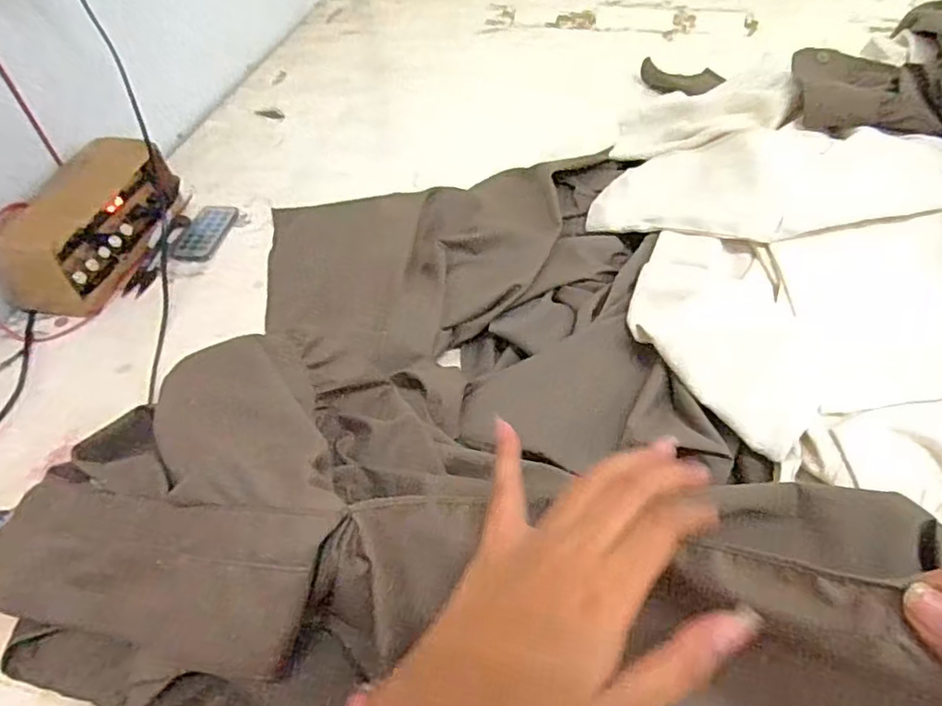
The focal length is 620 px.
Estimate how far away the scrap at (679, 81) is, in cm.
83.3
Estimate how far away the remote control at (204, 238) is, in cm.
65.5
